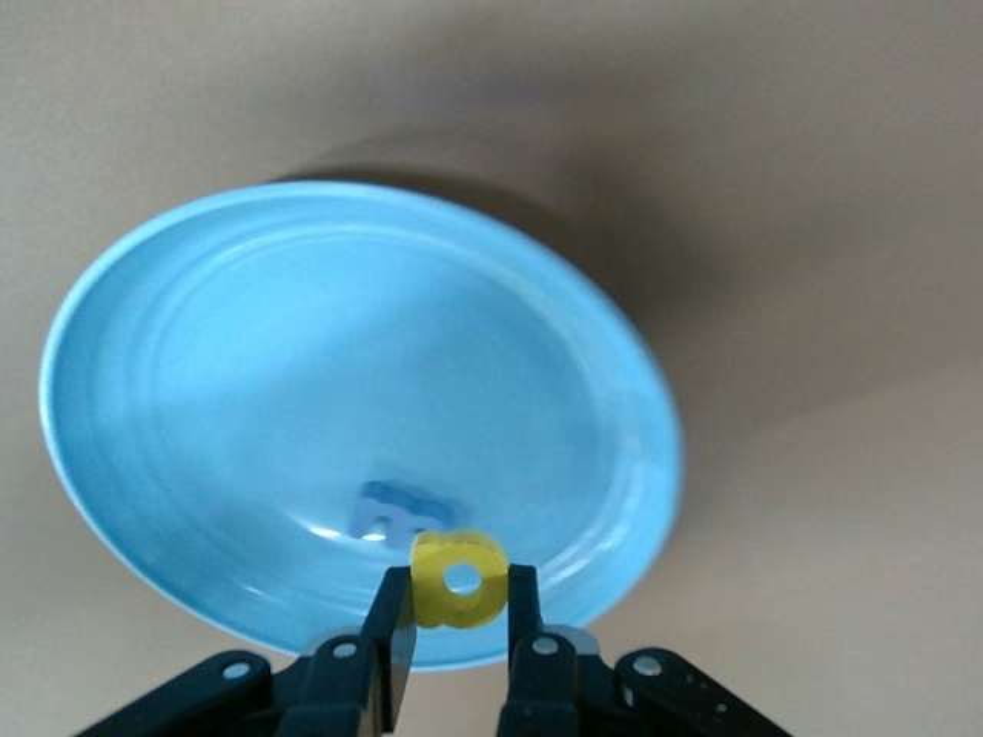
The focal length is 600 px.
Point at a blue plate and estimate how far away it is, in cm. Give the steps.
Location: (301, 375)
Endpoints: (48, 441), (664, 381)
Apparent size = √((664 − 48)² + (441 − 381)²) = 619 px
Actual size ≈ 18.4 cm
Depth = focal length × actual size ÷ apparent size = 600 × 18.4 ÷ 619 = 17.8 cm
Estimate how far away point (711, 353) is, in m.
0.188
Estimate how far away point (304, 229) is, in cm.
16.0
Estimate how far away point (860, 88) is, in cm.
14.7
